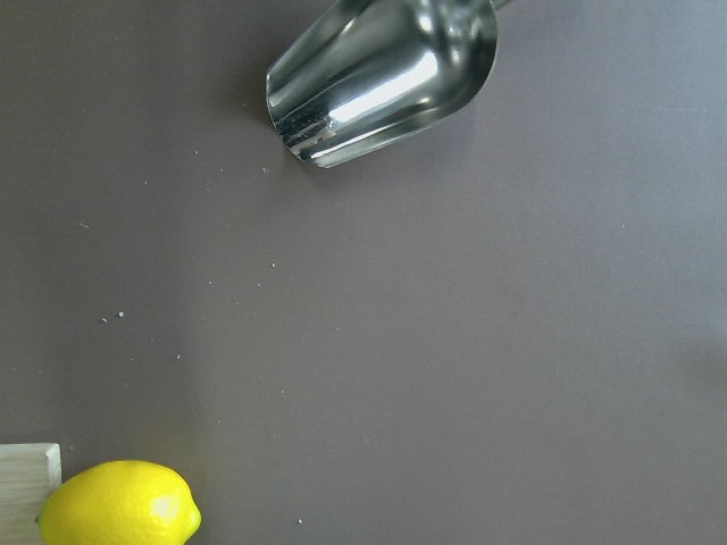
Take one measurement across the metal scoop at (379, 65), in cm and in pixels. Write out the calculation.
Physical span ~ 14.8 cm
Opposite edges: (269, 111), (494, 18)
Span in the image = sqrt((494 - 269)**2 + (111 - 18)**2) = 243 px
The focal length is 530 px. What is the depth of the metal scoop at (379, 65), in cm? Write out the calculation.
Distance = focal length * physical span / span in the image = 530 * 14.8 / 243 = 32.3 cm
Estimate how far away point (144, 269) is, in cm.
34.1
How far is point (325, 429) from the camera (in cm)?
36.6
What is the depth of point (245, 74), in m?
0.34
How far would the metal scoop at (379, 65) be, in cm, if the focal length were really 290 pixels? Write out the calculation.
Distance = focal length * physical span / span in the image = 290 * 14.8 / 243 = 17.7 cm
